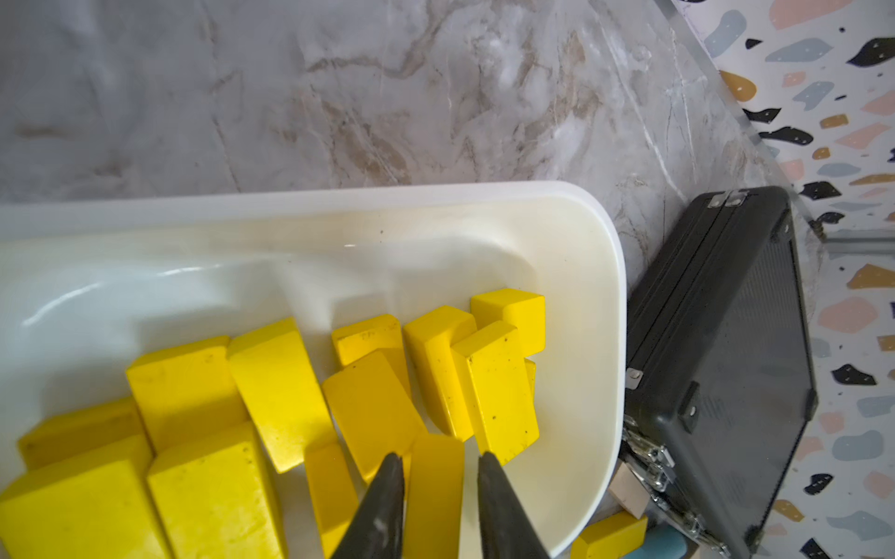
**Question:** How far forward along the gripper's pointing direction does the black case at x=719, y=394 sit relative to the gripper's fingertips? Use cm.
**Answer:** Depth-wise, along the approach, the black case at x=719, y=394 lies in front of the fingers by 10 cm.

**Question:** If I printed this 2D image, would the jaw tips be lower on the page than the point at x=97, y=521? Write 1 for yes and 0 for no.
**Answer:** 0.

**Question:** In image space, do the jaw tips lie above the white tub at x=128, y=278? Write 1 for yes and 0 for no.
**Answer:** 0.

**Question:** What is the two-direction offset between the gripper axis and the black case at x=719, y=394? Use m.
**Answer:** The sideways and vertical offset from the gripper's axis to the black case at x=719, y=394 is 0.19 m to the right and 0.07 m down.

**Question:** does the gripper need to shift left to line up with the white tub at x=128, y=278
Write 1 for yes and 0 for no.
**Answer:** 1

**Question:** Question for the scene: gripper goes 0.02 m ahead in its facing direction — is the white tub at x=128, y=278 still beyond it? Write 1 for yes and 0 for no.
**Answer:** 1

